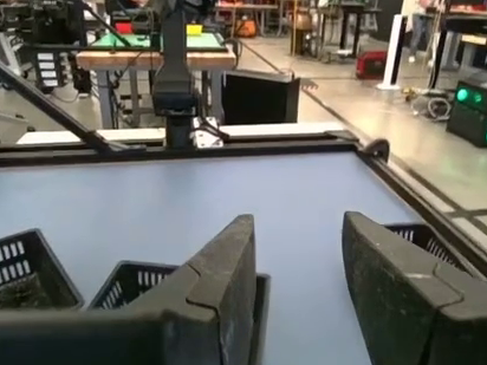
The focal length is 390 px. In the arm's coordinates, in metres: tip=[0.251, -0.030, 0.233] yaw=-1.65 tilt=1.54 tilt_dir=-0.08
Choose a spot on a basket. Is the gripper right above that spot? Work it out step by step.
Basket: pixel (2, 276)
Going straight down, the gripper lands: below the picture
Offset right in the picture ≈ -0.285 m
Offset up in the picture ≈ 0.248 m
Picture right, in the arm's axes = (cos(yaw), sin(yaw)) = (cos(-1.65), sin(-1.65)) = (-0.079, -0.997)
Picture up, in the arm's axes = (-sin(yaw), cos(yaw)) = (0.997, -0.079)
Move = offset right * picture right + offset up * picture up = -0.285 * (-0.079, -0.997) + 0.248 * (0.997, -0.079) = (0.270, 0.265) m
Goal = tip + move = (0.251, -0.030) + (0.270, 0.265) = (0.521, 0.235) m
Length of the move = sqrt(0.270^2 + 0.265^2) = 0.378 m
Lined up (within 0.02 m)? 0.378 >= 0.02, so no
